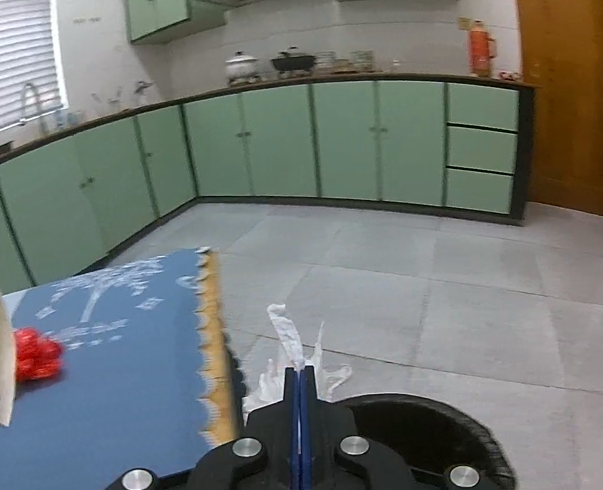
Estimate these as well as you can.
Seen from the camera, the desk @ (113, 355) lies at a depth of 0.33 m.
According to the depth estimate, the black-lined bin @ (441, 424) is 0.44 m from the camera.
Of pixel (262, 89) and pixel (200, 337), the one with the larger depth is pixel (262, 89).
